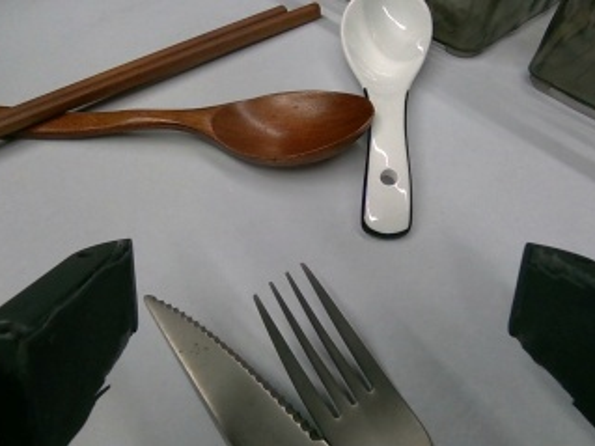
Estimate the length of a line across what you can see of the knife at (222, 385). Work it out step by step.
Actual size ≈ 1.5 cm
Edges: (206, 402), (246, 363)
Apparent size = sqrt((246 - 206)^2 + (402 - 363)^2) = 56 px
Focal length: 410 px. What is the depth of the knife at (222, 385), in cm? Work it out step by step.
Depth = focal length * actual size / apparent size = 410 * 1.5 / 56 = 11.0 cm
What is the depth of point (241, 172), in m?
0.164
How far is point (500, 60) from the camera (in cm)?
19.2
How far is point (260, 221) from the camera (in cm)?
14.9
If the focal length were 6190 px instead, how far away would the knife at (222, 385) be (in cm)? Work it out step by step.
Depth = focal length * actual size / apparent size = 6190 * 1.5 / 56 = 165.8 cm
